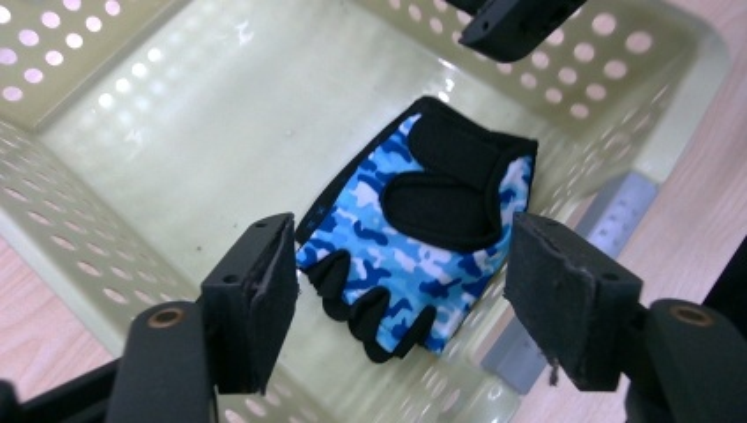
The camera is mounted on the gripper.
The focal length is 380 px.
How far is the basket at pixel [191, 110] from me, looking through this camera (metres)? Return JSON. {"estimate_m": 0.229}
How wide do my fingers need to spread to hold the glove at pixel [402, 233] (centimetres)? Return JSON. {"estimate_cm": 8.8}
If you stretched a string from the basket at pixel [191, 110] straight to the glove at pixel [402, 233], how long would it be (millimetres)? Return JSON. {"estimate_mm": 152}
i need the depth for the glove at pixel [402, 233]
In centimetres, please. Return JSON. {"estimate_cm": 17.4}
